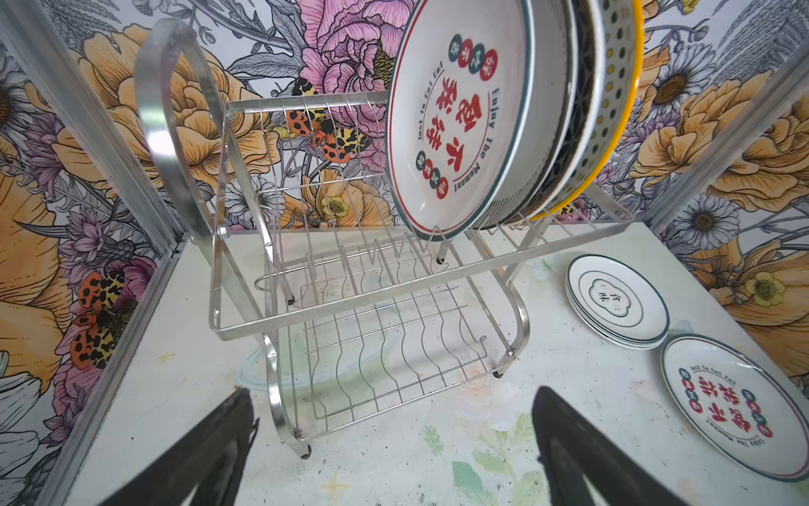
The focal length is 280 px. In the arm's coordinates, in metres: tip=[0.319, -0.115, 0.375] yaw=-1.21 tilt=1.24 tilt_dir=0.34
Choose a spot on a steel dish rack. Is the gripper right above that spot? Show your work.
Steel dish rack: pixel (350, 307)
Where the gripper would land: below the picture
Offset right in the picture ≈ -0.021 m
Offset up in the picture ≈ 0.063 m
Picture right, in the arm's axes = (cos(yaw), sin(yaw)) = (cos(-1.21), sin(-1.21)) = (0.353, -0.936)
Picture up, in the arm's axes = (-sin(yaw), cos(yaw)) = (0.936, 0.353)
Move = offset right × picture right + offset up × picture up = -0.021 × (0.353, -0.936) + 0.063 × (0.936, 0.353) = (0.052, 0.042) m
Goal = tip + move = (0.319, -0.115) + (0.052, 0.042) = (0.371, -0.073) m
Distance to move = √(0.052² + 0.042²) = 0.067 m
Lined up (within 0.02 m)? 0.067 ≥ 0.02, so no
